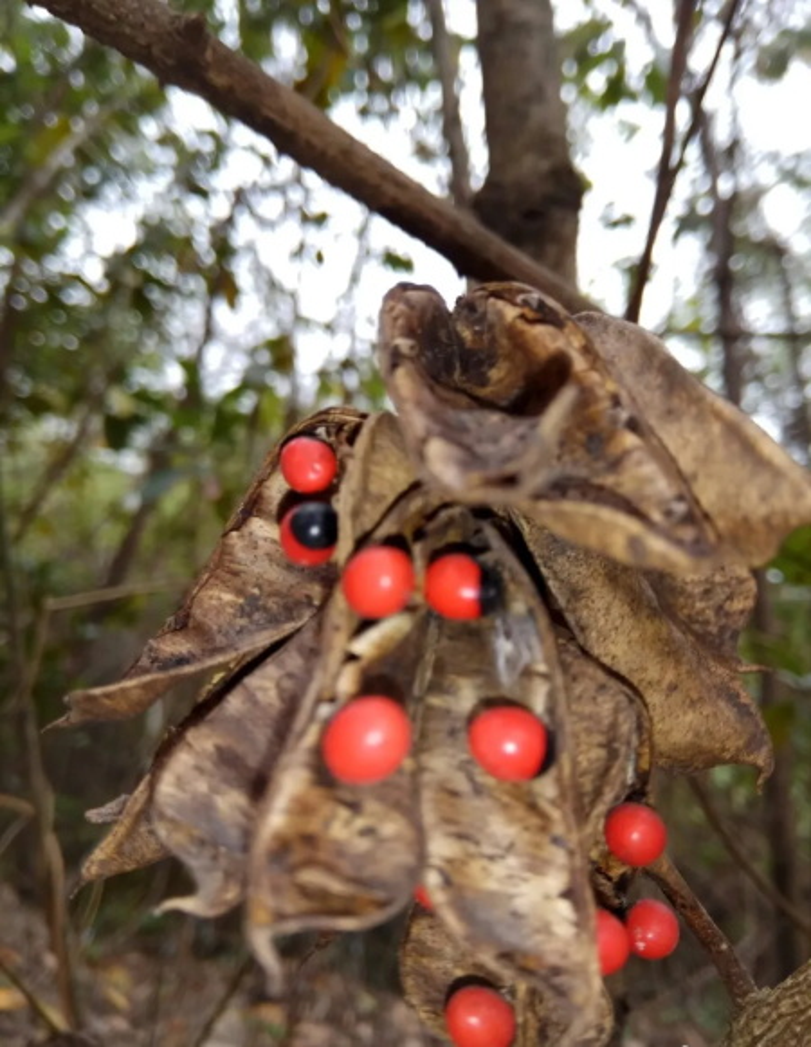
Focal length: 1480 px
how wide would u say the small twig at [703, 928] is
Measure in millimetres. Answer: Roughly 2 millimetres.
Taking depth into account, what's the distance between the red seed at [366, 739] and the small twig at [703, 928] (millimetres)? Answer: Roughly 39 millimetres.
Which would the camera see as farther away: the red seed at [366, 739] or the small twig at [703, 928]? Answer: I think the small twig.
